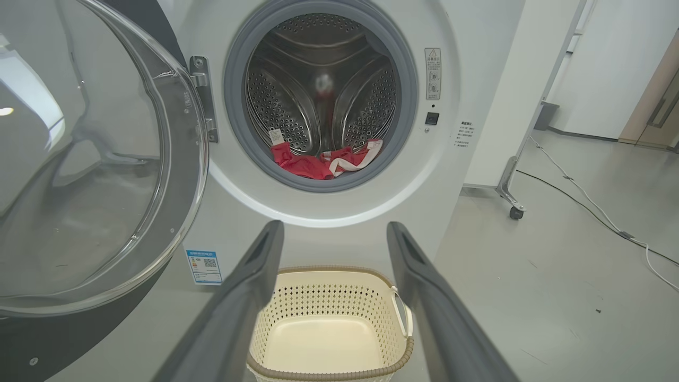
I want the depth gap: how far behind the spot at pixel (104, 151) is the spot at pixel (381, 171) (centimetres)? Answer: 24.7
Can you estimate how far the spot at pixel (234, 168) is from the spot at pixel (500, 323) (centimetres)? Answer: 71.5
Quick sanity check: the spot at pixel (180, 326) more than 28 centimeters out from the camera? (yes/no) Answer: Yes.
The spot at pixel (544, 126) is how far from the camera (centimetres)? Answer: 269.0
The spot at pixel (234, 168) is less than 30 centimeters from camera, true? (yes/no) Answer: No.
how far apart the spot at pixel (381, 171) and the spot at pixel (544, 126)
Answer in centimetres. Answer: 312.9
